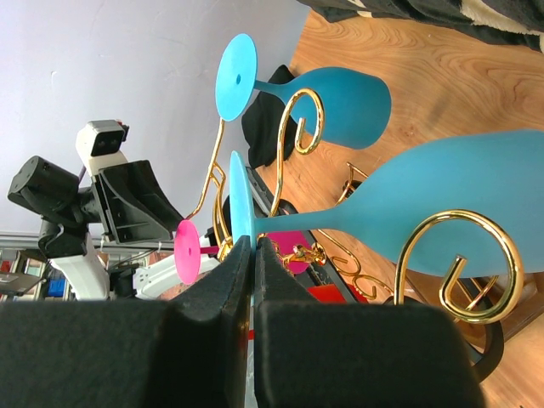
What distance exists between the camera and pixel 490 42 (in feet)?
1.203

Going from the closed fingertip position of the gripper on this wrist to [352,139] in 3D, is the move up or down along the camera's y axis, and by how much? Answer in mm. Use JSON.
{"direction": "up", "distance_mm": 86}

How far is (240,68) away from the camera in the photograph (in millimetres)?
290

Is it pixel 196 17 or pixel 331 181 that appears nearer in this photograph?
pixel 331 181

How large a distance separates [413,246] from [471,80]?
0.343m

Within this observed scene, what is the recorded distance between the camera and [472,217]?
0.470 feet

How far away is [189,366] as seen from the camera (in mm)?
43

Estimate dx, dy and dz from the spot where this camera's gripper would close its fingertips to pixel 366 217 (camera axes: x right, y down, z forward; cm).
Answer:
(5.3, -1.2, 1.0)

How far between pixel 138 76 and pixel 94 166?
399 mm

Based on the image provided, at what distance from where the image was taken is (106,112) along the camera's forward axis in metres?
0.755

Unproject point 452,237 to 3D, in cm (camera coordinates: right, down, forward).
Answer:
(8.7, 1.7, 15.6)

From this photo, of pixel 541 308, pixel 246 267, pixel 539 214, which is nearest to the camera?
pixel 246 267

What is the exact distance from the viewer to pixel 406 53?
0.486 metres

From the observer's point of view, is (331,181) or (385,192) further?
(331,181)

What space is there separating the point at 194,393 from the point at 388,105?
1.176ft

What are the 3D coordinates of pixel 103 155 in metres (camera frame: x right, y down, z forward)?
(-0.216, -0.061, 0.428)

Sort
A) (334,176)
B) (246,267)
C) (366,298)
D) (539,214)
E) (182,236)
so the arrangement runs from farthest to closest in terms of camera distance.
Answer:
(334,176), (366,298), (182,236), (539,214), (246,267)

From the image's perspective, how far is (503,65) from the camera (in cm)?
36.6

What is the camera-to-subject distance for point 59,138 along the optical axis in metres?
0.752

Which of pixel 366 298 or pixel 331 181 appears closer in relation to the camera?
pixel 366 298

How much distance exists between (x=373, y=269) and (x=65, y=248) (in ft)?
1.542

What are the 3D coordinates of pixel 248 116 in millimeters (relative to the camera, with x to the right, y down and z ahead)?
(-53, -215, 831)

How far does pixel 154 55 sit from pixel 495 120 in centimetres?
66.0

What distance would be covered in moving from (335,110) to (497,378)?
32.3 centimetres

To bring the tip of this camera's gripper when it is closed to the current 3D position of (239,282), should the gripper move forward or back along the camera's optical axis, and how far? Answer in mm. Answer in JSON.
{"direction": "back", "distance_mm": 57}

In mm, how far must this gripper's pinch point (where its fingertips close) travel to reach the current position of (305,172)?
542

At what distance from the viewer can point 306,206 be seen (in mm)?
662
